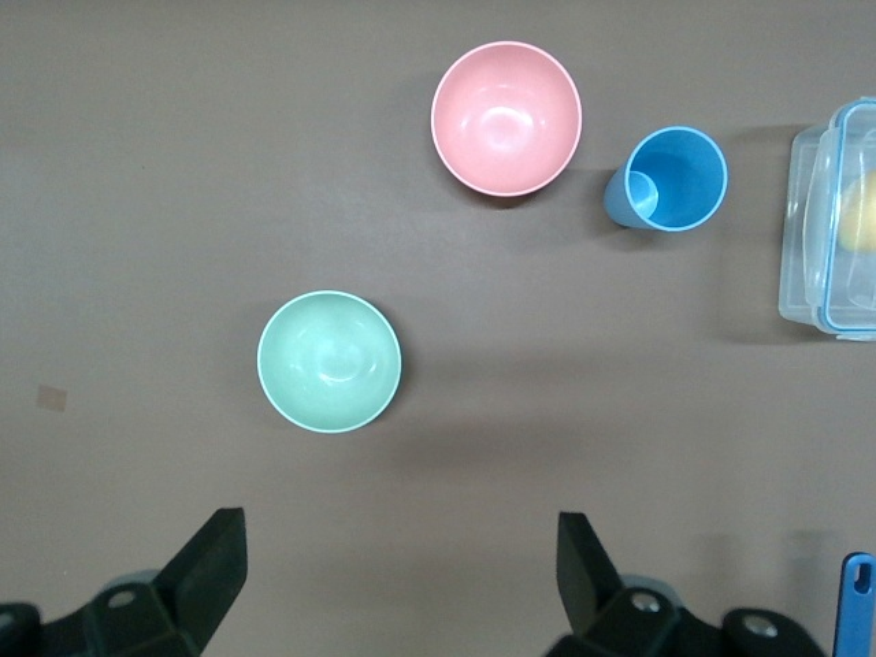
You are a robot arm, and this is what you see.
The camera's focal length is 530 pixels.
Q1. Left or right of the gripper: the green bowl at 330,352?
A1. Left.

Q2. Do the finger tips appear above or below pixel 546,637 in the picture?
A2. Above.

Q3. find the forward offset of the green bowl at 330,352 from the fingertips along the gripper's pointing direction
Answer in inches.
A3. About 15.1 inches.

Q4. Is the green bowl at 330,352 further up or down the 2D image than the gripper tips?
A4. Up.

